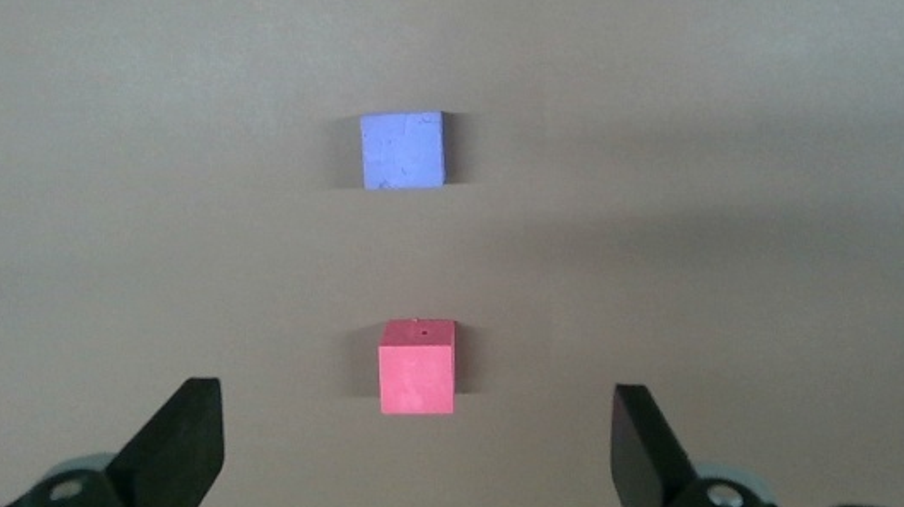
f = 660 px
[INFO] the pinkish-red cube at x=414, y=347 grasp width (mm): 60
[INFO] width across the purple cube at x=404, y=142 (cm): 6.2
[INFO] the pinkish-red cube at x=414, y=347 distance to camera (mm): 536
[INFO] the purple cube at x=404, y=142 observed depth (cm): 51.1
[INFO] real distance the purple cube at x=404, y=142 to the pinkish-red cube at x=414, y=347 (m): 0.167
